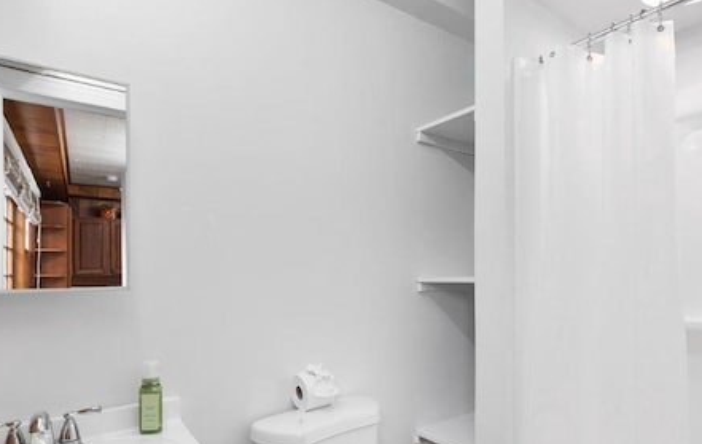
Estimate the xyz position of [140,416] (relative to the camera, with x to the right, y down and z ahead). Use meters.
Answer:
(-0.57, 0.53, 1.12)

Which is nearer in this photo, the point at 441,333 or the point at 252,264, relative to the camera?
the point at 252,264

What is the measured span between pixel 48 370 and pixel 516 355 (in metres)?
1.31

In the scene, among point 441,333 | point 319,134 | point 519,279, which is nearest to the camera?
point 519,279

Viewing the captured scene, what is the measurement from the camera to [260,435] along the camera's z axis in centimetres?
131

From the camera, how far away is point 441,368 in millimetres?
1975

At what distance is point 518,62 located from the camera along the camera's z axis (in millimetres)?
1398

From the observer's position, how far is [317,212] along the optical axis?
1623 millimetres

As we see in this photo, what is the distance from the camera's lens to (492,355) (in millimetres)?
1412

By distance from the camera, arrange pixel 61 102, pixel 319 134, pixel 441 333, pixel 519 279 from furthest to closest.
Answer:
pixel 441 333 > pixel 319 134 > pixel 519 279 > pixel 61 102

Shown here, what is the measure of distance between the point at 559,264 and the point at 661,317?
0.26 m

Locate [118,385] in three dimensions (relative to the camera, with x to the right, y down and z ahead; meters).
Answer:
(-0.65, 0.46, 1.15)

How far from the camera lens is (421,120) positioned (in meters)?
2.02

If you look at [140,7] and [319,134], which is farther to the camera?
[319,134]

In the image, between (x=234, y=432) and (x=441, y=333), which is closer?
(x=234, y=432)

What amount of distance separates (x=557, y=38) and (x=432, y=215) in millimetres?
826

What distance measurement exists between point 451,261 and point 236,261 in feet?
3.60

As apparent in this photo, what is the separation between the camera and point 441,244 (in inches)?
80.6

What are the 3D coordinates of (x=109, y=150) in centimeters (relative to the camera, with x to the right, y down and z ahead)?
(-68, -20, 119)

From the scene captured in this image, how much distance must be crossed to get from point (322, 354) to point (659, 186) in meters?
1.15

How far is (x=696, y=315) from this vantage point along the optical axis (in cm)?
171

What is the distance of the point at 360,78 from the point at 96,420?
151cm

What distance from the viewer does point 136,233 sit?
122 cm
